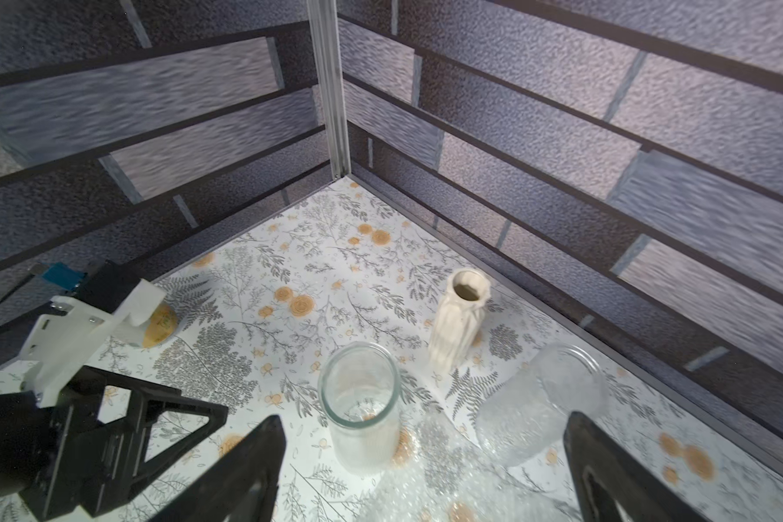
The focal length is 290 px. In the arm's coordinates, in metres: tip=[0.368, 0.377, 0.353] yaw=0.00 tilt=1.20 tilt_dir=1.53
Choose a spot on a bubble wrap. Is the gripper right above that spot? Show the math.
Bubble wrap: pixel (445, 483)
Going straight down, the gripper lands at: (393, 512)
Gap right in the picture ≈ 0.064 m
Gap up in the picture ≈ 0.029 m
Picture right, in the arm's axes = (cos(yaw), sin(yaw)) = (cos(0.00), sin(0.00)) = (1.000, 0.000)
Picture up, in the arm's axes = (-sin(yaw), cos(yaw)) = (0.000, 1.000)
Move = gap right × picture right + gap up × picture up = 0.064 × (1.000, 0.000) + 0.029 × (0.000, 1.000) = (0.064, 0.029) m
Target = tip + move = (0.368, 0.377) + (0.064, 0.029) = (0.432, 0.406) m
Distance to move = √(0.064² + 0.029²) = 0.070 m
Lined up (within 0.02 m)? 0.070 ≥ 0.02, so no
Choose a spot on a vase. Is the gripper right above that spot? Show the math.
Vase: pixel (459, 316)
Going straight down, the gripper lands at: (393, 512)
Gap right in the picture ≈ 0.062 m
Gap up in the picture ≈ 0.160 m
Picture right, in the arm's axes = (cos(yaw), sin(yaw)) = (cos(0.00), sin(0.00)) = (1.000, 0.000)
Picture up, in the arm's axes = (-sin(yaw), cos(yaw)) = (0.000, 1.000)
Move = gap right × picture right + gap up × picture up = 0.062 × (1.000, 0.000) + 0.160 × (0.000, 1.000) = (0.062, 0.160) m
Target = tip + move = (0.368, 0.377) + (0.062, 0.160) = (0.430, 0.537) m
Distance to move = √(0.062² + 0.160²) = 0.172 m
Lined up (within 0.02 m)? 0.172 ≥ 0.02, so no
